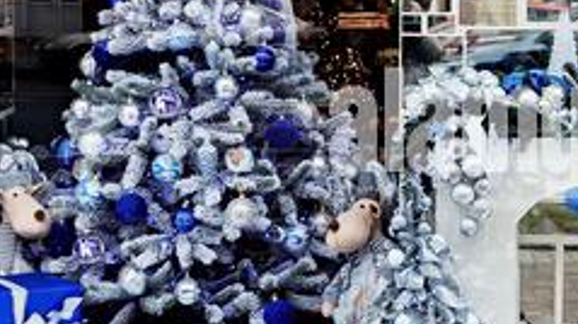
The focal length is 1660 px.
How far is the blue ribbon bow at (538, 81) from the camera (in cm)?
449.6
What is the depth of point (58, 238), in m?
4.69
